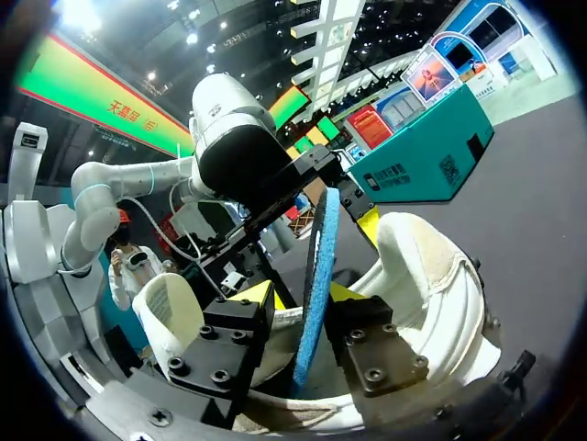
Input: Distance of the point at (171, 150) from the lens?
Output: Its depth is about 549.4 centimeters.
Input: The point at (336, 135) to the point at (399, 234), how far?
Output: Best guess: 811.8 centimeters.
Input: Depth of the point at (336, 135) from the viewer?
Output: The camera is 742.5 centimeters from the point at (336, 135).
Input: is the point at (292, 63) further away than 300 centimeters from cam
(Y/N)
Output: Y
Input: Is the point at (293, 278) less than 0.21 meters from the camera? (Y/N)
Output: N
